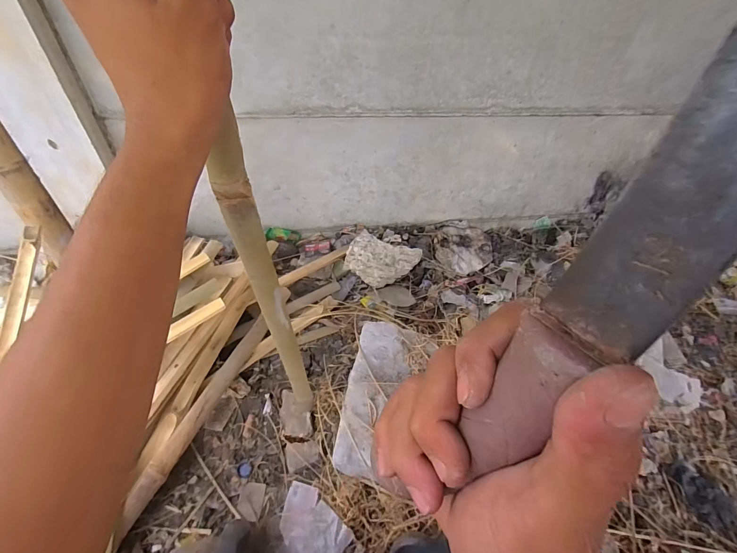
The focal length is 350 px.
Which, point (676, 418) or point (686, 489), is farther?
point (676, 418)

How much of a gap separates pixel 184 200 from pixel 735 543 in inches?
44.05

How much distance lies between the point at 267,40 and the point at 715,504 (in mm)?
1420

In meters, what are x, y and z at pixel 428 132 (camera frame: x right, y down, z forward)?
(0.182, -0.436, 1.056)

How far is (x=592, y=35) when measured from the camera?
1.064m

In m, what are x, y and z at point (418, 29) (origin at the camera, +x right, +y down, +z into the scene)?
(0.123, -0.604, 0.855)

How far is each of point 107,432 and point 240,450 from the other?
0.677 metres

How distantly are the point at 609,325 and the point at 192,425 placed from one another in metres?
0.825

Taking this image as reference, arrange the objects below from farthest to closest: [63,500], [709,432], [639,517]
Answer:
[709,432] > [639,517] > [63,500]

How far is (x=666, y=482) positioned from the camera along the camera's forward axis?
756 mm

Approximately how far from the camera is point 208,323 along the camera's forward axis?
828 millimetres

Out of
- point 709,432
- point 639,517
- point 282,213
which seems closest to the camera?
point 639,517

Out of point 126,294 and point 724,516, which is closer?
point 126,294

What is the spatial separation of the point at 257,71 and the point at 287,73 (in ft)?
0.244

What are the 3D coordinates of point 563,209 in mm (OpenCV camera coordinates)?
(736, -253, 1321)

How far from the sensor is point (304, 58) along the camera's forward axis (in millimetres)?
873

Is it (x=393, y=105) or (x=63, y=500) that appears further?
(x=393, y=105)

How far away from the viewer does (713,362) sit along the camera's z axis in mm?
965

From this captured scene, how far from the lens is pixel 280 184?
3.630 feet

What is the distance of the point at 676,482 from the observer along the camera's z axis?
0.752 m

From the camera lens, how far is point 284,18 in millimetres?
810

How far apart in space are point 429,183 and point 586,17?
663 millimetres

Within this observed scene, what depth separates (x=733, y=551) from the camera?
684 mm
